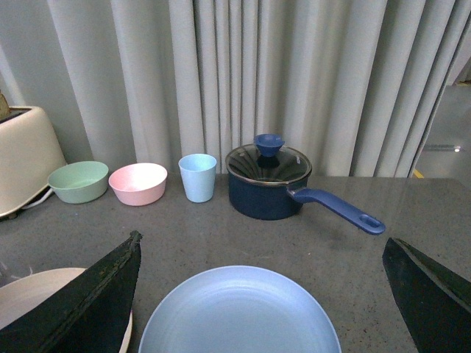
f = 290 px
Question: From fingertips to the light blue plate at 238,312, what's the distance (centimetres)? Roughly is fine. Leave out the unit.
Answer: 32

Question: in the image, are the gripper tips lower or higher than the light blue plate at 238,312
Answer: higher

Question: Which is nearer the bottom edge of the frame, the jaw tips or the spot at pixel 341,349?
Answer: the spot at pixel 341,349

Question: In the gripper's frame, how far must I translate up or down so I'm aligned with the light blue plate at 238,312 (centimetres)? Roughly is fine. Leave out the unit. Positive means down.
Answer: 27

